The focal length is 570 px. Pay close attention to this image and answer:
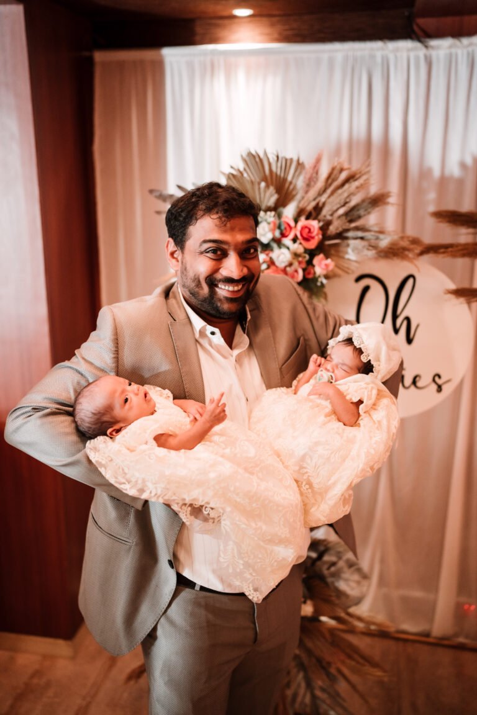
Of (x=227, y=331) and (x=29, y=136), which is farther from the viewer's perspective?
(x=29, y=136)

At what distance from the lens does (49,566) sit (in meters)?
2.70

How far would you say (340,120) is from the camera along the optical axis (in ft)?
8.40

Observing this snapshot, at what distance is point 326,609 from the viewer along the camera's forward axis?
2.37 m

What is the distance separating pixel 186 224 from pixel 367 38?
59.9 inches

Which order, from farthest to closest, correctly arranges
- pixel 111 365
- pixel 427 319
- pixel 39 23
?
1. pixel 427 319
2. pixel 39 23
3. pixel 111 365

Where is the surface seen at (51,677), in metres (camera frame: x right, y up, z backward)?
(-0.87, -1.49, -2.65)

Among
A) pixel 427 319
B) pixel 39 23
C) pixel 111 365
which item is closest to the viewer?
pixel 111 365

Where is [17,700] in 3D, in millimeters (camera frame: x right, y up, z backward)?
(-975, -1511, -2512)

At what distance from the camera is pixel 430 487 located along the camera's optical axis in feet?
9.42

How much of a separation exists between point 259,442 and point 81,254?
155 centimetres

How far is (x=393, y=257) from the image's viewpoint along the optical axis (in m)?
2.33

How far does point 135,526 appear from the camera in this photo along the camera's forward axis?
169cm

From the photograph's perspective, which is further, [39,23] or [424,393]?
[424,393]

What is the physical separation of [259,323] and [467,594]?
206cm

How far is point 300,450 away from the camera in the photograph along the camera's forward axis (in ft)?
5.18

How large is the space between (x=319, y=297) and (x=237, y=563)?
3.88 ft

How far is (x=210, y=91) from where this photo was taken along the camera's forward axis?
260cm

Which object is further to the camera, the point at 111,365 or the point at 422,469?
the point at 422,469

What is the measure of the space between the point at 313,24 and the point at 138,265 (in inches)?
53.6

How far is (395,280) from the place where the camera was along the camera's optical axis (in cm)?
260

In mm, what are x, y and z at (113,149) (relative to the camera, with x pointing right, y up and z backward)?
(-594, 991, -2721)

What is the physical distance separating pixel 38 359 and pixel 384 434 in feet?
5.11
